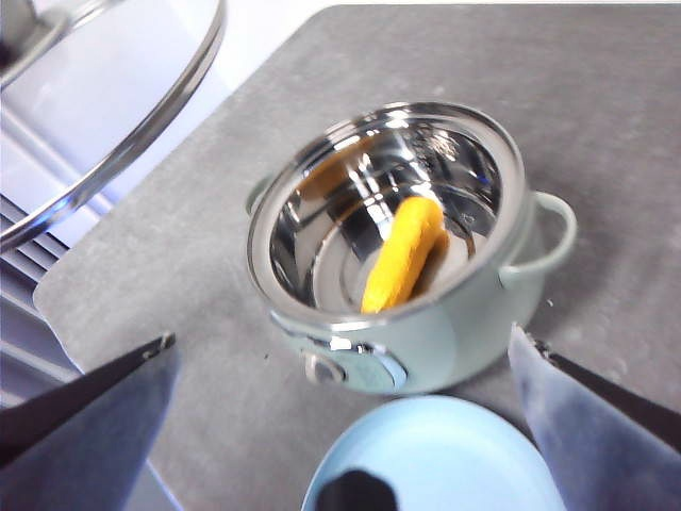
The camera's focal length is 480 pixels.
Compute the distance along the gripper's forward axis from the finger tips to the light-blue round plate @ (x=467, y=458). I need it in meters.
approximately 0.173 meters
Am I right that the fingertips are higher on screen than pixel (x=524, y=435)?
yes
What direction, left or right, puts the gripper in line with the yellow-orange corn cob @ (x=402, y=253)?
right
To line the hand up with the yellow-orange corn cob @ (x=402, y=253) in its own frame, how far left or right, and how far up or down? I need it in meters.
right: 0.047 meters; down: 0.077 meters
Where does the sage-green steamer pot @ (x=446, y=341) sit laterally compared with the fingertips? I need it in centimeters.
right: 7.0 centimeters
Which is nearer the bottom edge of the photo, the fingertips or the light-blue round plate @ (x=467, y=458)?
the light-blue round plate @ (x=467, y=458)
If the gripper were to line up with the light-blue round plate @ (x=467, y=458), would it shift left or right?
right
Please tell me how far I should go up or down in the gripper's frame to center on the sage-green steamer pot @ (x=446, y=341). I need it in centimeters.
down: 11.1 centimeters
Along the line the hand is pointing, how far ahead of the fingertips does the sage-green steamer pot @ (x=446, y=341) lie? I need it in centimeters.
approximately 18.3 centimeters
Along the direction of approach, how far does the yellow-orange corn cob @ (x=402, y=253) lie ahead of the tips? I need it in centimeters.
approximately 26.9 centimeters
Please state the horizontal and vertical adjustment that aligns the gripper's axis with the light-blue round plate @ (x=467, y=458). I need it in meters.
right: 0.092 meters; down: 0.208 meters
